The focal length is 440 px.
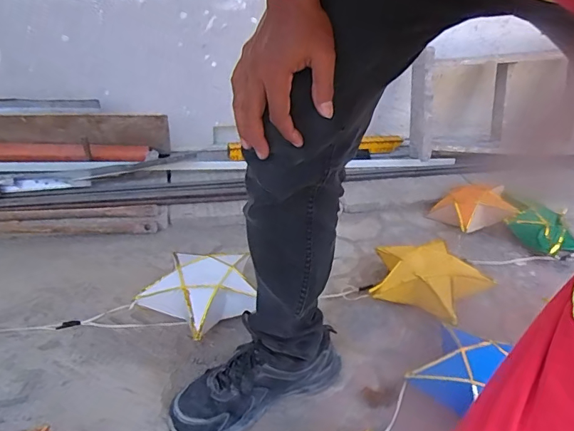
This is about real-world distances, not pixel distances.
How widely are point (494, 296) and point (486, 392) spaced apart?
782 millimetres

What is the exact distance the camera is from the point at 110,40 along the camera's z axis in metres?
1.246

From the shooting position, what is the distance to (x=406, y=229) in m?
1.223

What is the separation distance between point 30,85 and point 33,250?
509mm

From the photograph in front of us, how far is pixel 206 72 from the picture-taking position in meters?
1.365

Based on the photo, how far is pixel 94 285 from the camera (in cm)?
93.4

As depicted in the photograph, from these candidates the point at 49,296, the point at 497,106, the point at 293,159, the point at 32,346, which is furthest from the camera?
the point at 497,106

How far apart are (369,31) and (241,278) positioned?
56.5cm

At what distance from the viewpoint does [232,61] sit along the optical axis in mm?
1376

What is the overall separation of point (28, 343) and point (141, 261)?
0.281 metres

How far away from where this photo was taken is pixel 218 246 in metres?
1.095

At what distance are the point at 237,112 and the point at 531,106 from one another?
167.4 cm

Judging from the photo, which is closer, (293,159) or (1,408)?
(293,159)

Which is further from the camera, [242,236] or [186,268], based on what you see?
[242,236]

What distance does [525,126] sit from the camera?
5.738 ft

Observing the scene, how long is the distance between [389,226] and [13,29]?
3.758 ft

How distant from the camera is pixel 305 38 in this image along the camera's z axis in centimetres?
42.2

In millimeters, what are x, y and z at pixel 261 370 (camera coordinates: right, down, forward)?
(-41, 243, 692)

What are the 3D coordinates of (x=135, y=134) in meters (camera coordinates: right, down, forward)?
(-0.436, -0.234, 1.267)

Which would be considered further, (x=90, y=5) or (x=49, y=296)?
(x=90, y=5)

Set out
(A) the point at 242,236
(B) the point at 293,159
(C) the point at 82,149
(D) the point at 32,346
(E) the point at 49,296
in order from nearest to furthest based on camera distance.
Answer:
(B) the point at 293,159 < (D) the point at 32,346 < (E) the point at 49,296 < (A) the point at 242,236 < (C) the point at 82,149

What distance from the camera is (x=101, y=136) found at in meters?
1.264

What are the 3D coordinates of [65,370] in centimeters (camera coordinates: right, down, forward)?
(-37.8, 26.4, 75.2)
